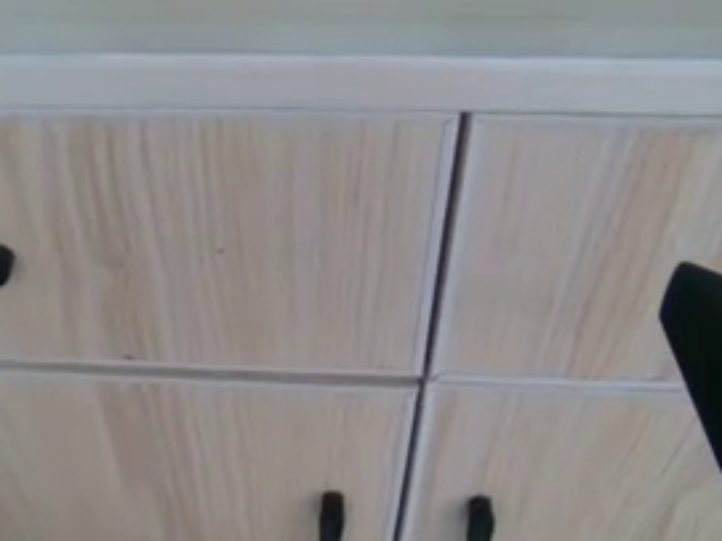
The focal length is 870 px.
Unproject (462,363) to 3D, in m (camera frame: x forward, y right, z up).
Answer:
(0.402, 0.045, -0.043)

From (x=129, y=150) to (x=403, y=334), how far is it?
0.147 m

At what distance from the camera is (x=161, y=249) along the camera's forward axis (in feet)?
1.094

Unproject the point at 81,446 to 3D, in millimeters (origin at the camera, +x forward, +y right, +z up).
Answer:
(434, -147, -92)

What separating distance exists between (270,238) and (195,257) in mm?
31

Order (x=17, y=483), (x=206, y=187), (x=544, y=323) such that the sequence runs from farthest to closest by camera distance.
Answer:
(x=17, y=483), (x=544, y=323), (x=206, y=187)

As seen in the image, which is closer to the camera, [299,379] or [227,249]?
[227,249]

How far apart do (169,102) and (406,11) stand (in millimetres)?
85

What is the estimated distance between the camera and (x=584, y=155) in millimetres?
318

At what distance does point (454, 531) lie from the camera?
20.08 inches

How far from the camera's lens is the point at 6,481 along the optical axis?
45.8 cm

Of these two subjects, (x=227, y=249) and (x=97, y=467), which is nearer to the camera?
(x=227, y=249)

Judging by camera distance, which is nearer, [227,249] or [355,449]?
[227,249]

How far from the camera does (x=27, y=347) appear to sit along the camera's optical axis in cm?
37.2

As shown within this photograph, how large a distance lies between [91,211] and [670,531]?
0.394 meters

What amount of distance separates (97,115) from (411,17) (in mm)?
110

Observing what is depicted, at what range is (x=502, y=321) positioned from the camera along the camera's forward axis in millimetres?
382

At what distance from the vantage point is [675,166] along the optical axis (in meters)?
0.326

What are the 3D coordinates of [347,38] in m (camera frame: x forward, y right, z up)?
(0.285, -0.005, 0.075)

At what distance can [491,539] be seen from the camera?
1.615 feet

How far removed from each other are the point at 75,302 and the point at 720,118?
253mm

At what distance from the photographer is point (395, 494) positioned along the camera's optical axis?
1.576 ft

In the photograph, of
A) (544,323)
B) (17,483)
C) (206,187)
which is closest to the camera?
(206,187)
